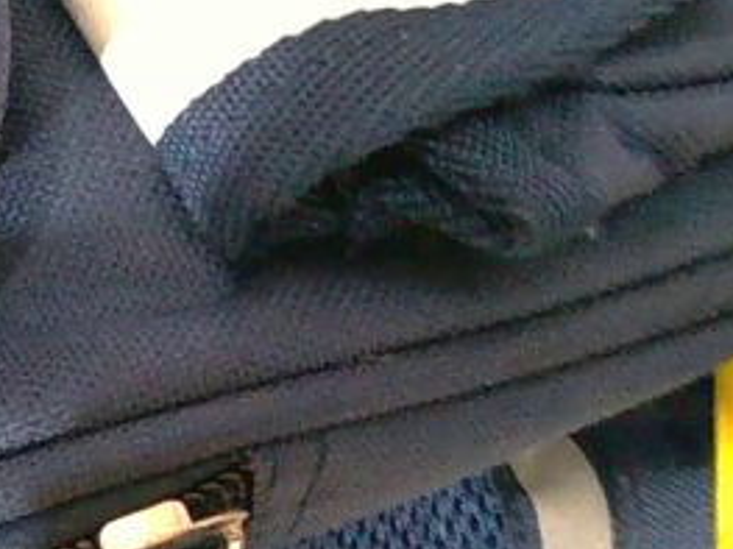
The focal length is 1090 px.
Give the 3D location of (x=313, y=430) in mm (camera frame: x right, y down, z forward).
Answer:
(-5, 14, 99)

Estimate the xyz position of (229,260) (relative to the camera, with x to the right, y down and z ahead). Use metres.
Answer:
(-0.012, -0.001, 0.097)

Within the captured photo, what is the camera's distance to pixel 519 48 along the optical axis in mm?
101

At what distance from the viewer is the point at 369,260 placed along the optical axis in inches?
4.07

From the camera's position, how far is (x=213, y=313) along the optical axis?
9.6 cm

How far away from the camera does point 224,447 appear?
0.094m

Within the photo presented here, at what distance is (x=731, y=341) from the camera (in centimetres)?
11.6

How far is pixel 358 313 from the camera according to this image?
10.1cm

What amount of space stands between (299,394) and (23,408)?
2.5 centimetres

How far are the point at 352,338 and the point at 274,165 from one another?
0.018 meters

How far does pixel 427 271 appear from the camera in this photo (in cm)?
10.5

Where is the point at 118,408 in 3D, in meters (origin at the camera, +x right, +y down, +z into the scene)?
(-0.020, 0.011, 0.088)

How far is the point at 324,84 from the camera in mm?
95

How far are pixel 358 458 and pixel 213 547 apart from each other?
0.016 metres

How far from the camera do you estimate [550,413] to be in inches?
4.44
